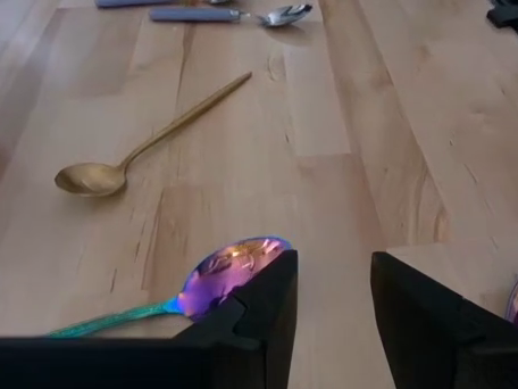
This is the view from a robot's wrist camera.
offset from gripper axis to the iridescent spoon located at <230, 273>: 5 centimeters left, then 4 centimeters down
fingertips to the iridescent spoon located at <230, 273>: 9 centimeters
